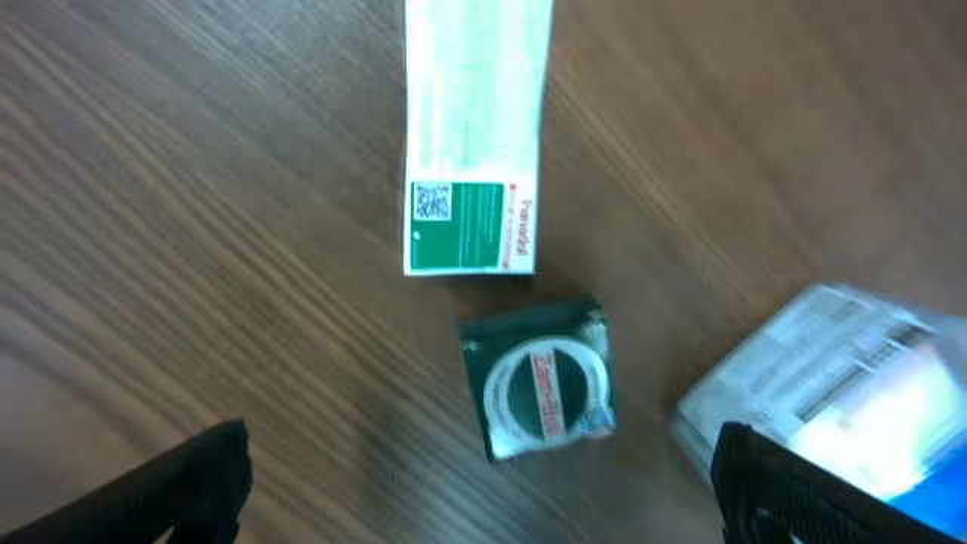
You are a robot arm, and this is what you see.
Along the tool axis, the green-and-white box seen at [478, 40] sits beyond the tool tip by 4.4 in.
Moving straight along its axis, the tool tip reaches the level of the small dark green Zam-Buk box seen at [535, 349] after 3.8 in.
In end-effector coordinates, the vertical delta from the gripper's pointing axis to the green-and-white box seen at [478, 40] is 2.8 in up.
To center on the small dark green Zam-Buk box seen at [535, 349], the arm must translate right.
